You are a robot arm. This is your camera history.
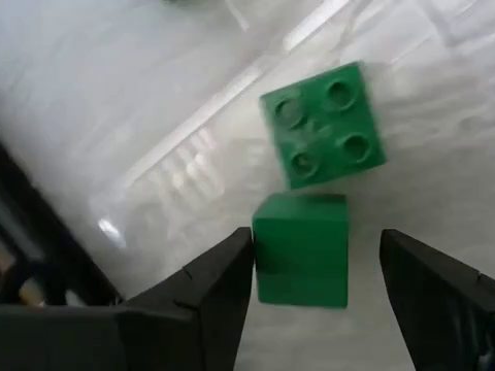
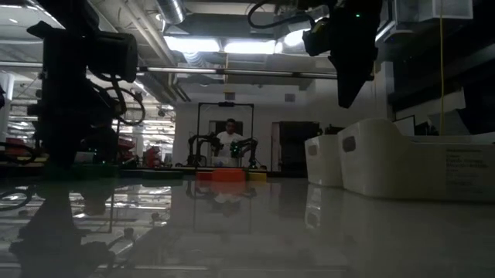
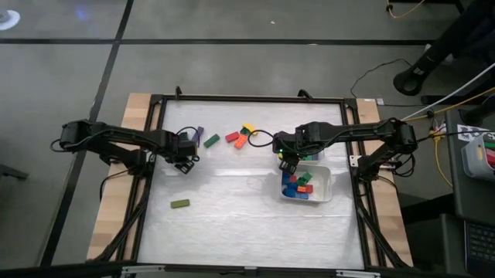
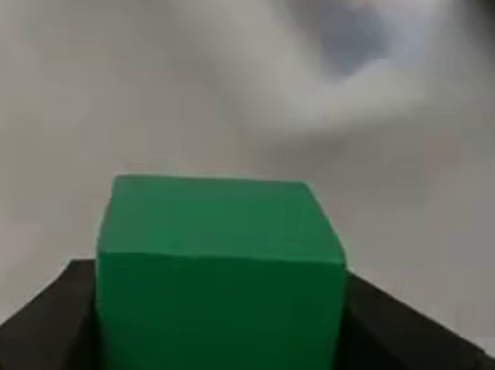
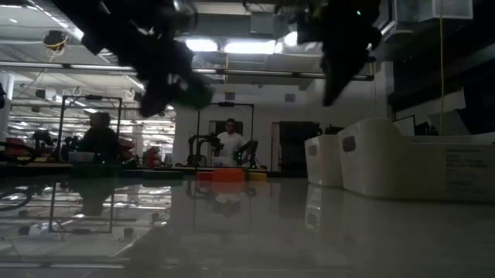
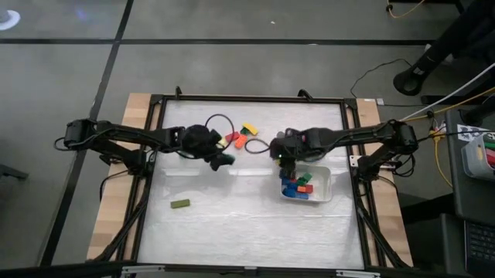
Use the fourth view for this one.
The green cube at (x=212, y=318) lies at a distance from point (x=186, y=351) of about 0.005 m.
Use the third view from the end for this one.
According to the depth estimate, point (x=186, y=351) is 0.087 m from the camera.
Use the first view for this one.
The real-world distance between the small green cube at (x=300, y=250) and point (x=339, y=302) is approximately 0.022 m.
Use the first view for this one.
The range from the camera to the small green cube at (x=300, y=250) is 0.104 m.
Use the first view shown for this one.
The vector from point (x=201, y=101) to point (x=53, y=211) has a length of 0.093 m.
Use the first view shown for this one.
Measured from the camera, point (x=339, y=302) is 0.106 m away.
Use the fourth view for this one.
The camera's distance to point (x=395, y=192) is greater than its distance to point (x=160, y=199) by 0.327 m.
